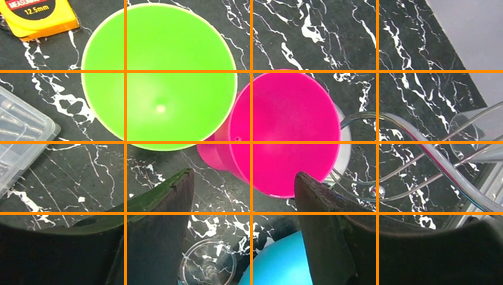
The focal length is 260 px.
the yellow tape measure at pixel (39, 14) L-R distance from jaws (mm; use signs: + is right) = -198
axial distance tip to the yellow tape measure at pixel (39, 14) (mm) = 171
